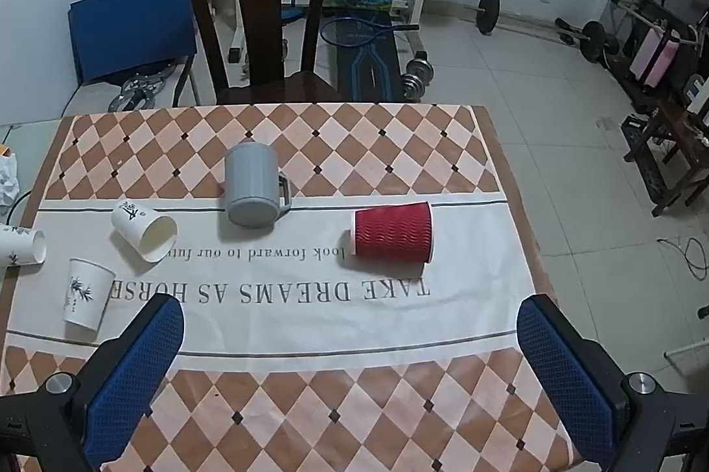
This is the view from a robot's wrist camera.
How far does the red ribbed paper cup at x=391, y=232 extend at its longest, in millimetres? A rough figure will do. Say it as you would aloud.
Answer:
One hundred five millimetres.
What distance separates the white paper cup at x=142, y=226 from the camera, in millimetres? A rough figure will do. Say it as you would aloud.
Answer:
Four hundred seventy-two millimetres.
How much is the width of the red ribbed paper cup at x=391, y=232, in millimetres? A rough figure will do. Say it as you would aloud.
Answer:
Seventy-three millimetres.
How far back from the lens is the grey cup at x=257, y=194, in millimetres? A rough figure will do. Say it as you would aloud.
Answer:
Five hundred fourteen millimetres.
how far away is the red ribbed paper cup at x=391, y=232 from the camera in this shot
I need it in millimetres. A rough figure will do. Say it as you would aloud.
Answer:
Five hundred eight millimetres.
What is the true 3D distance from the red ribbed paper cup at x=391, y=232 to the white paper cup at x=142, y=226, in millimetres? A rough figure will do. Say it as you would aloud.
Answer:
Three hundred twenty-seven millimetres.
